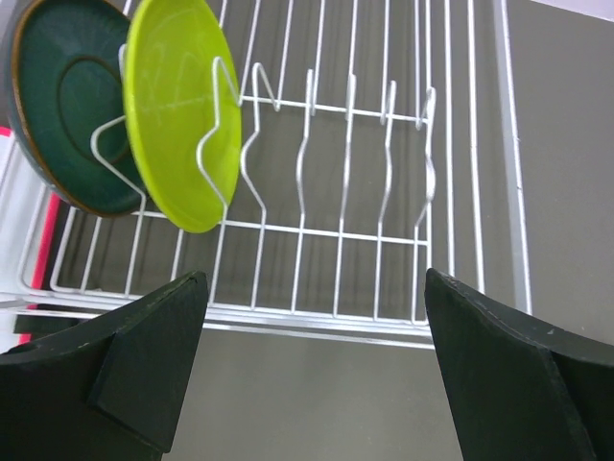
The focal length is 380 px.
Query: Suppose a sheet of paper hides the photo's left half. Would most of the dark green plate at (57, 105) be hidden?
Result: yes
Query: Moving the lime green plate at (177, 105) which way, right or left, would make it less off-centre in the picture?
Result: right
